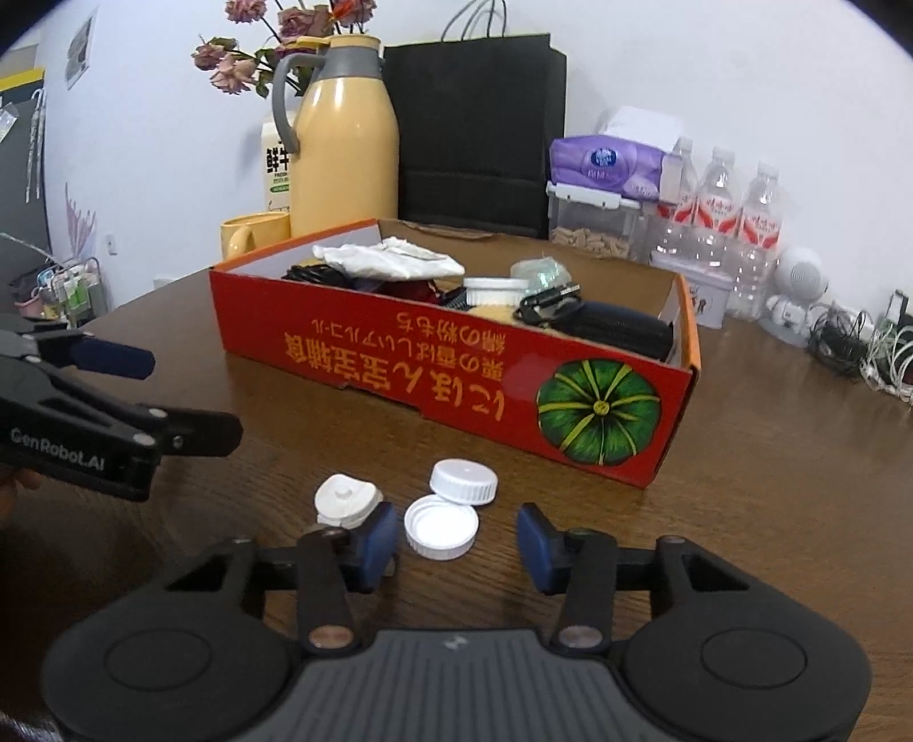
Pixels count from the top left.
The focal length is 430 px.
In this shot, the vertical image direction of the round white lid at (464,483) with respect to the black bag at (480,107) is down.
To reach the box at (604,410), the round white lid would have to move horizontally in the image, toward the right.
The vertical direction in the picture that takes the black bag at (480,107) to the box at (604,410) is down.
